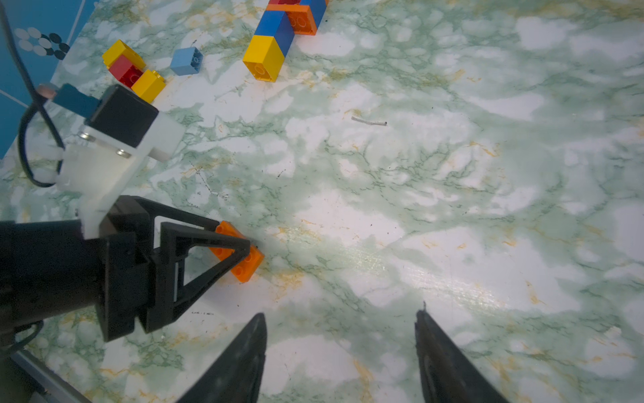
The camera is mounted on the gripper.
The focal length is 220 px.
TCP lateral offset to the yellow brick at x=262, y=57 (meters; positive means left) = +0.096
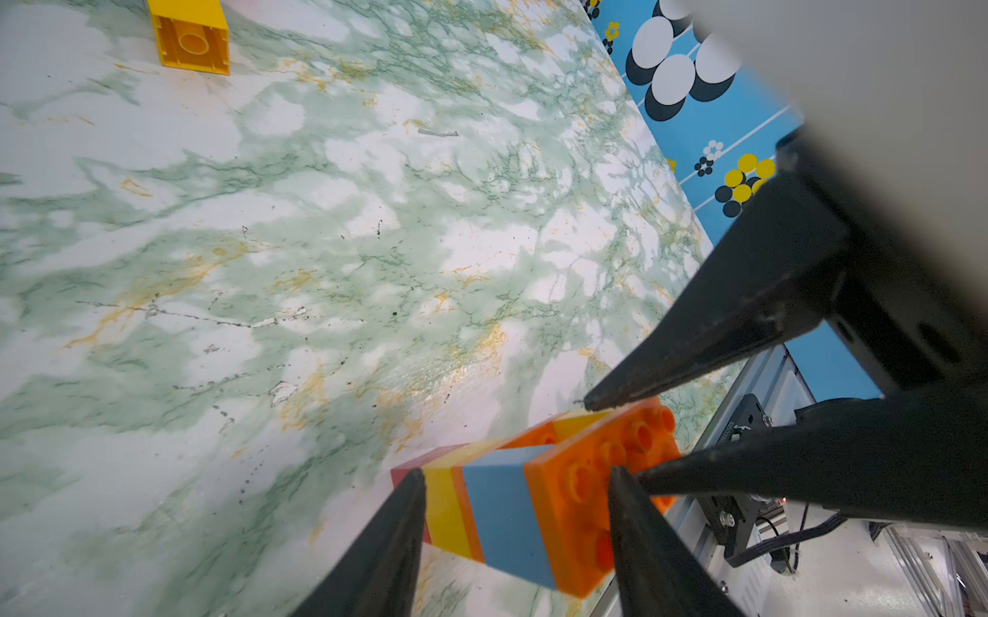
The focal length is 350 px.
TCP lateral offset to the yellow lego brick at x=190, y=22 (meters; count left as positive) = +0.178
